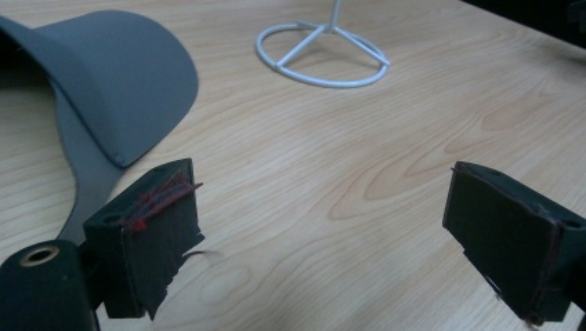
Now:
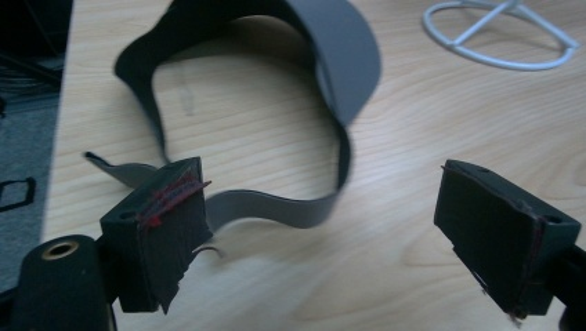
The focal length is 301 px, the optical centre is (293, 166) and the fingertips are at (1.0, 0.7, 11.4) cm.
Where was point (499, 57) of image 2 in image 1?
[321, 76]
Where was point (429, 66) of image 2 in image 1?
[250, 89]
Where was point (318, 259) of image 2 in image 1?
out of view
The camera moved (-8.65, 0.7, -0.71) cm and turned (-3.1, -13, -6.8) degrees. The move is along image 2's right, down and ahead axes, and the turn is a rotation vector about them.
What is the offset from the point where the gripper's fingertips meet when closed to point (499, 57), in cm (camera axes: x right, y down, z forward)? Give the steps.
Match in image 1: (321, 76)
Lens distortion: small
With the camera's turn undone = (321, 76) rotated by (3.1, 13, 6.8) degrees = (406, 61)
Parallax in x = 406 - 499 = -93 px
Pixels from centre = 406 - 293 = 113 px
Depth = (focal length * move right - pixels from centre * move ahead) / parallax = (301 * (-8.65) - 113 * (-0.71)) / (-93) = (-2603.65 - (-80.23)) / (-93) = -2523.42 / (-93) = 27.1 cm
Right of the camera: about 18.8 cm
Down from the camera: about -9.9 cm
From the fingertips = (right, down, depth) - fingertips = (18.8, -9.9, 27.1) - (1.0, 0.7, 11.4) = (17.8, -10.6, 15.7) cm
Would closing now pinch that exact spot? no
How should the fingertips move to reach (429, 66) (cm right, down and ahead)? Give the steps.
Match in image 1: (250, 89)
Lens distortion: small
With the camera's turn undone = (250, 89) rotated by (3.1, 13, 6.8) degrees = (329, 71)
Parallax in x = 329 - 429 = -100 px
Pixels from centre = 329 - 293 = 36 px
Depth = (focal length * move right - pixels from centre * move ahead) / parallax = (301 * (-8.65) - 36 * (-0.71)) / (-100) = (-2603.65 - (-25.56)) / (-100) = -2578.09 / (-100) = 25.8 cm
Right of the camera = (x - centre x) * depth / focal length = (429 - 293) * 25.8 / 301 = 11.7 cm
Down from the camera = (y - centre y) * depth / focal length = (66 - 166) * 25.8 / 301 = -8.6 cm
From the fingertips = (right, down, depth) - fingertips = (11.7, -8.6, 25.8) - (1.0, 0.7, 11.4) = (10.7, -9.3, 14.4) cm
Would closing now pinch that exact spot? no
